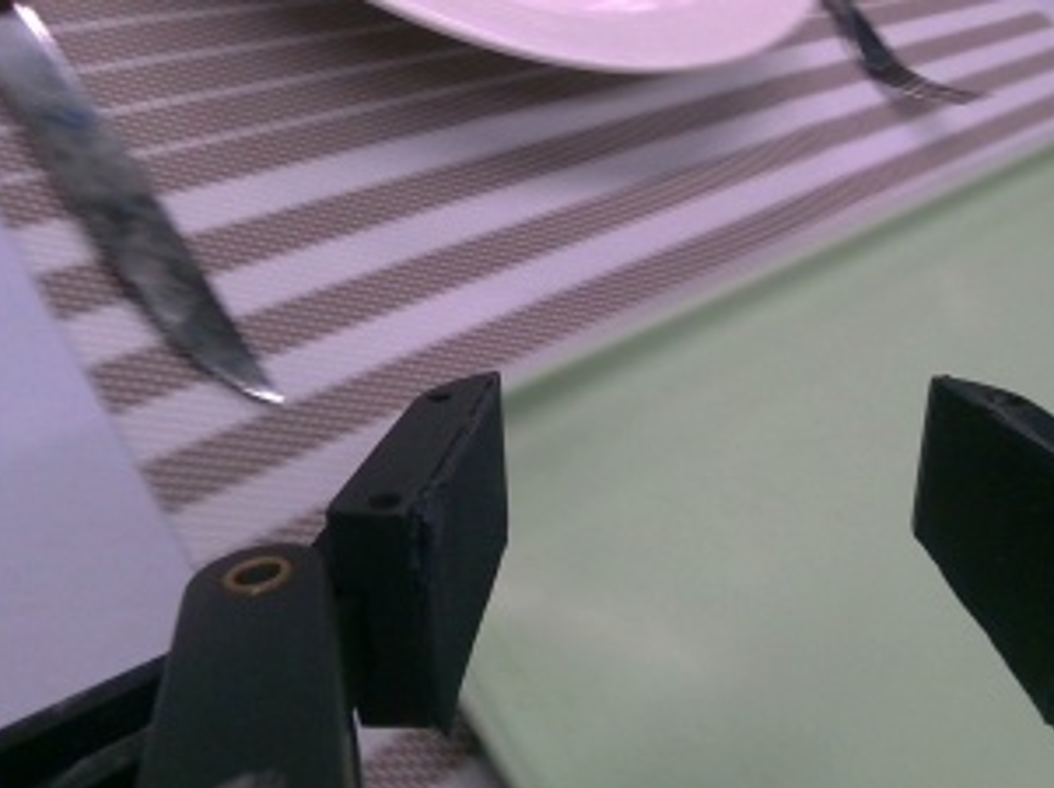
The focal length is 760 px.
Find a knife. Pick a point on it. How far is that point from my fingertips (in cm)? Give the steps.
Where the fingertips would meet: pixel (705, 434), depth ≈ 11.2 cm
Knife: pixel (99, 176), depth ≈ 16.5 cm
Forward = object depth - fingertip depth = 16.5 - 11.2 = 5.3 cm
Right of the fingertips ≈ -12.7 cm
Down from the fingertips ≈ -5.5 cm
Straight-line distance = sqrt(forward^2 + right^2 + down^2) = sqrt(5.3^2 + (-12.7)^2 + (-5.5)^2) = 14.8 cm
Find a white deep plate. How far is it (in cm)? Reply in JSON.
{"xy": [618, 36], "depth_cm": 20.4}
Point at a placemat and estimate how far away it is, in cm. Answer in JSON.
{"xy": [439, 197], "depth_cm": 19.8}
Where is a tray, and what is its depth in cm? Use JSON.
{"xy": [744, 684], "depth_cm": 16.9}
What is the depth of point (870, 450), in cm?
21.4
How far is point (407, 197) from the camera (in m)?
0.194
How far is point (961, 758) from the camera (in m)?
0.182
